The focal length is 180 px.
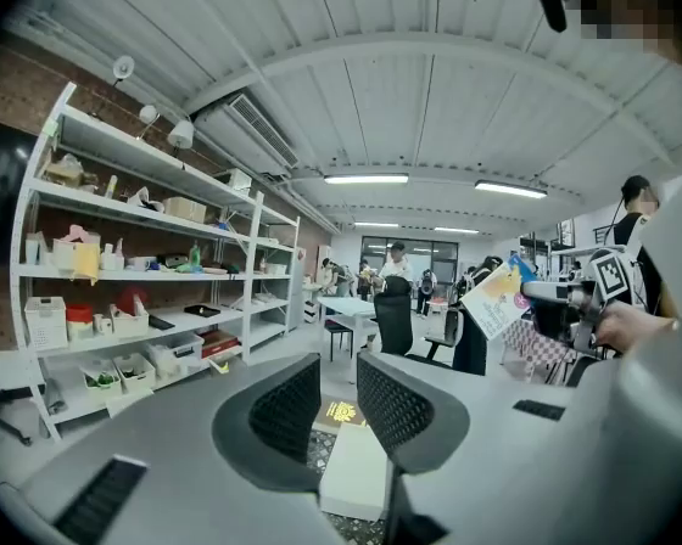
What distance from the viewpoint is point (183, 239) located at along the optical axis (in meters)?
1.616

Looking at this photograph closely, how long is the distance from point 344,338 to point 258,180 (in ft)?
9.645

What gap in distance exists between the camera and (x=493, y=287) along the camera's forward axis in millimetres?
254

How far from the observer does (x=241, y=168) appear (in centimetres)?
218.4

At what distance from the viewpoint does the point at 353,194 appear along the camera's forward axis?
3.858 meters

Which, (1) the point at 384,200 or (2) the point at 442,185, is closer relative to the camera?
(2) the point at 442,185

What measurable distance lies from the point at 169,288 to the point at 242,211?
1340 millimetres

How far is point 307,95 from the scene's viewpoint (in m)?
1.374

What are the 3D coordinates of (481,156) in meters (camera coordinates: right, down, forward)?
(1.914, -1.559, 1.863)

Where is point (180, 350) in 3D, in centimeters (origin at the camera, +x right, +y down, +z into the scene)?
(-122.1, 61.7, 109.0)

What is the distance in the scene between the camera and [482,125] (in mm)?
1367

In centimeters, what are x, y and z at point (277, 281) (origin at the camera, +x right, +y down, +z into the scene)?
(-106.8, 15.7, 297.9)

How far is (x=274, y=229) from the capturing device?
332.3 centimetres

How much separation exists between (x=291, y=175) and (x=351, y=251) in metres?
2.935

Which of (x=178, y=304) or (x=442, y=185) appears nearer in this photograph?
(x=178, y=304)

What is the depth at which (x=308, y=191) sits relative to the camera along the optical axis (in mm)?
3903

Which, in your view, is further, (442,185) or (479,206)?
(479,206)

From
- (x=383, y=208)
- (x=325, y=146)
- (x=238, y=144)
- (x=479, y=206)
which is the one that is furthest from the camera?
(x=383, y=208)

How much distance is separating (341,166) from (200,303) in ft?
9.379

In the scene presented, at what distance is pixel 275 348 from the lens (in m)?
2.412

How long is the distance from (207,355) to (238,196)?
5.335 ft

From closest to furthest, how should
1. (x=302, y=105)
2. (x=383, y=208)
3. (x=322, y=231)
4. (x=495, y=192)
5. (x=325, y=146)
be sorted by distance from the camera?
1. (x=302, y=105)
2. (x=325, y=146)
3. (x=495, y=192)
4. (x=383, y=208)
5. (x=322, y=231)

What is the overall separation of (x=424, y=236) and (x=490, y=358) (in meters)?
3.789
